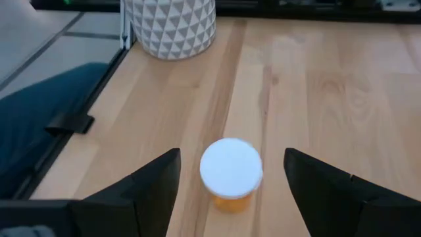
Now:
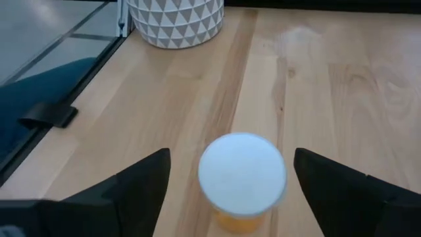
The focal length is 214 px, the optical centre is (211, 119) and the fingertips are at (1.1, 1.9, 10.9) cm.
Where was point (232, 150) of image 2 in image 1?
[224, 152]
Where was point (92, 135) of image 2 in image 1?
[109, 140]
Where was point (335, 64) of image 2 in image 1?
[312, 71]
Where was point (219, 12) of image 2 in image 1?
[212, 27]
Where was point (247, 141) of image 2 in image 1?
[235, 146]
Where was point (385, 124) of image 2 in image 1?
[349, 124]
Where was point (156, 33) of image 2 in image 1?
[157, 47]
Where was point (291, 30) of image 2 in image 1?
[276, 40]
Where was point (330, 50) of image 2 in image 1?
[308, 58]
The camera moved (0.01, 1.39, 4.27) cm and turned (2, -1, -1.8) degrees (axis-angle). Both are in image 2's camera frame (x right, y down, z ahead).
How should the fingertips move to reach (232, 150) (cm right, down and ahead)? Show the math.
Same point in image 1: (224, 152)
Lens distortion: small
Corrected for the turn = (224, 152) rotated by (-2, 1, 1.8) degrees = (227, 160)
Parallax in y = 160 - 150 = 10 px
Pixels from centre = 160 - 119 = 41 px
Depth = (focal length * move down - pixels from centre * move ahead) / parallax = (214 * 1.39 - 41 * 4.27) / 10 = (297.46 - 175.07) / 10 = 122.39 / 10 = 12.2 cm
Right of the camera = (x - centre x) * depth / focal length = (232 - 211) * 12.2 / 214 = 1.2 cm
Down from the camera = (y - centre y) * depth / focal length = (150 - 119) * 12.2 / 214 = 1.8 cm
From the fingertips = (right, down, depth) - fingertips = (1.2, 1.8, 12.2) - (1.1, 1.9, 10.9) = (0.1, -0.1, 1.3) cm
Would closing now pinch that exact spot? maybe
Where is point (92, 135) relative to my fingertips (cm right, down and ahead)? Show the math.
Same point in image 1: (109, 140)
Lens distortion: small
Corrected for the turn = (109, 140) rotated by (-2, 1, 1.8) degrees = (112, 144)
Parallax in x = 112 - 92 = 20 px
Pixels from centre = 112 - 211 = -99 px
Depth = (focal length * move right - pixels from centre * move ahead) / parallax = (214 * 0.01 - (-99) * 4.27) / 20 = (2.14 - (-422.73)) / 20 = 424.87 / 20 = 21.2 cm
Right of the camera = (x - centre x) * depth / focal length = (92 - 211) * 21.2 / 214 = -11.8 cm
Down from the camera = (y - centre y) * depth / focal length = (135 - 119) * 21.2 / 214 = 1.6 cm
From the fingertips = (right, down, depth) - fingertips = (-11.8, 1.6, 21.2) - (1.1, 1.9, 10.9) = (-12.9, -0.3, 10.3) cm
Would closing now pinch that exact spot? no
